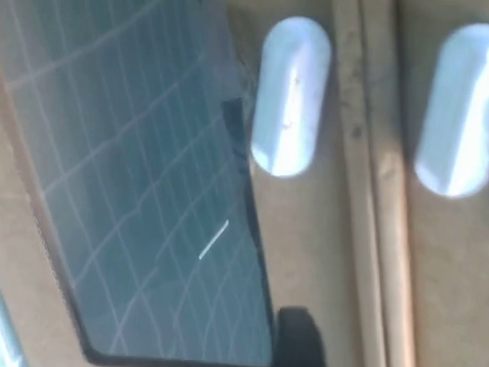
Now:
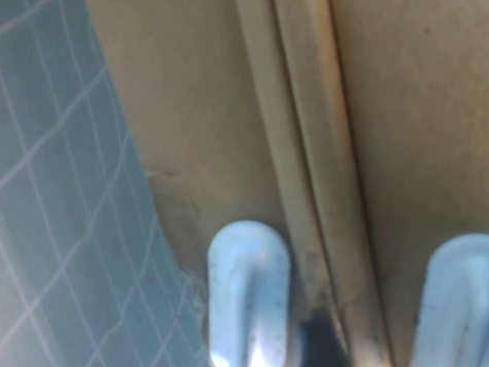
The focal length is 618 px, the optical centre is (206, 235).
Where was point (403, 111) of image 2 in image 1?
out of view
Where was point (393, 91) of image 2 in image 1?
out of view
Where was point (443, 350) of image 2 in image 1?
[453, 125]
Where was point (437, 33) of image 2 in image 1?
out of view
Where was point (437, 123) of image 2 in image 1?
out of view
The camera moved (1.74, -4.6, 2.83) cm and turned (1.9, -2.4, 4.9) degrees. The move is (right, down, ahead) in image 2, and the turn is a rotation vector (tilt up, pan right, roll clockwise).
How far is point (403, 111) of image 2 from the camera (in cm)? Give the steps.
Match in image 1: out of view, so can't triangulate
Estimated depth: about 10.0 cm
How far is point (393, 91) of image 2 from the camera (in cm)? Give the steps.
Match in image 1: out of view, so can't triangulate
Estimated depth: about 9.9 cm
